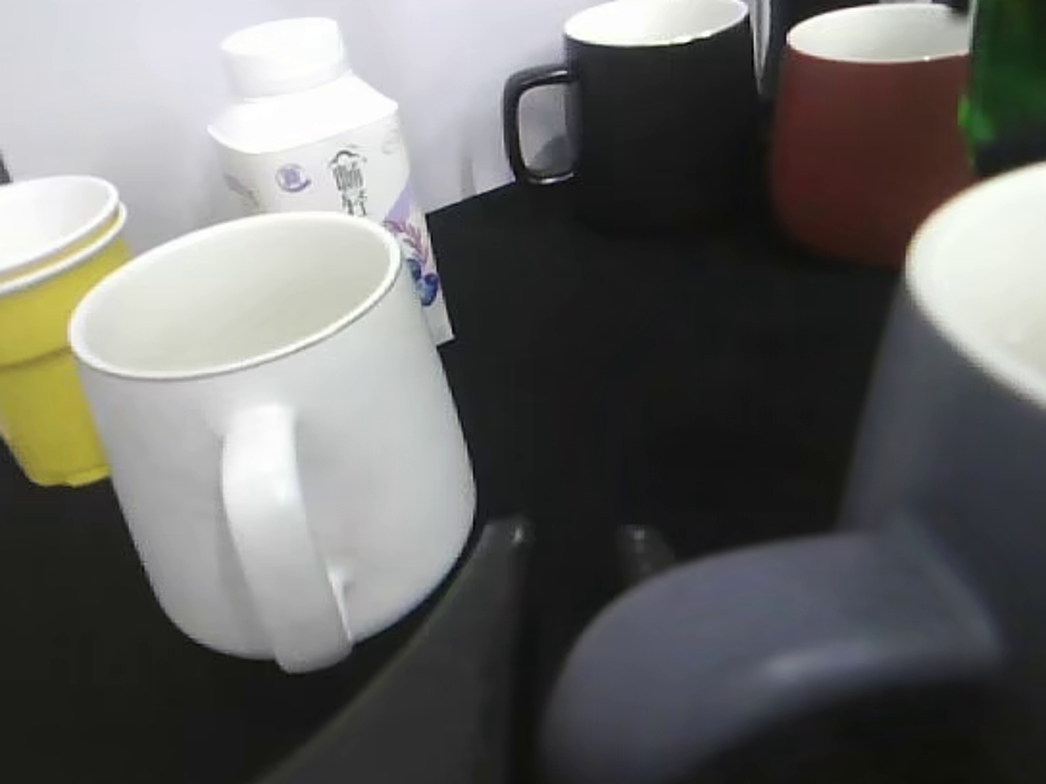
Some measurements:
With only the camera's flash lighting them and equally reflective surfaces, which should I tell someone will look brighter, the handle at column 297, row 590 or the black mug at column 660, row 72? the handle
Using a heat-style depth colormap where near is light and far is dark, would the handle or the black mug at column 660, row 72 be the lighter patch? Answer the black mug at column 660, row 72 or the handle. the handle
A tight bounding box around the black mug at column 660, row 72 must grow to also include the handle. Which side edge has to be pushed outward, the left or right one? left
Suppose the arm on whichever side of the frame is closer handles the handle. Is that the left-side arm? yes
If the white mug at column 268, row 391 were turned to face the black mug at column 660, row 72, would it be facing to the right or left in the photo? right
